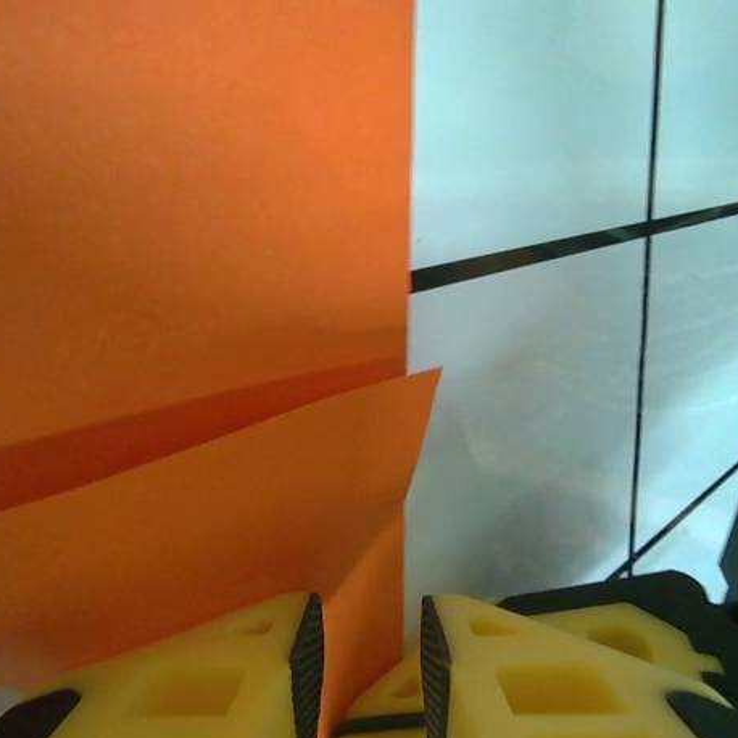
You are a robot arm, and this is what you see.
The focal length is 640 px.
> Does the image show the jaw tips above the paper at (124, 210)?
no
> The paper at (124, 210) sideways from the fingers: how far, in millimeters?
30 millimeters to the left
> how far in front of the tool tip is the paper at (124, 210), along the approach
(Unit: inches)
0.3 inches
